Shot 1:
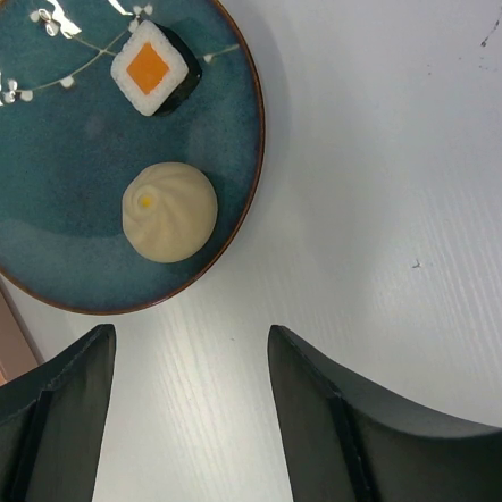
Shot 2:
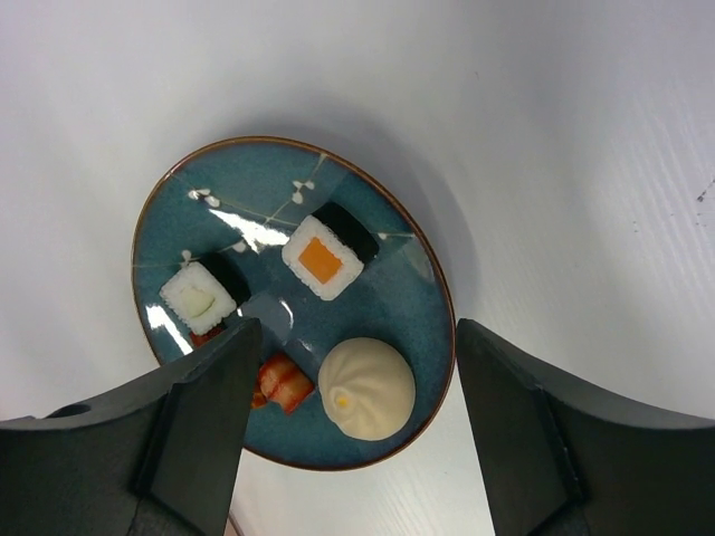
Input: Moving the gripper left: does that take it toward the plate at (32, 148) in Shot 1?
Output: Yes
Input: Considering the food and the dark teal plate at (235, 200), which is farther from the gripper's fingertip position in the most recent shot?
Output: dark teal plate
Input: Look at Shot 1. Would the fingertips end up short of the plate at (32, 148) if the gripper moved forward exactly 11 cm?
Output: Yes
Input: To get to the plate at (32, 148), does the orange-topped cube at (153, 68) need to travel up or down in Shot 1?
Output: down
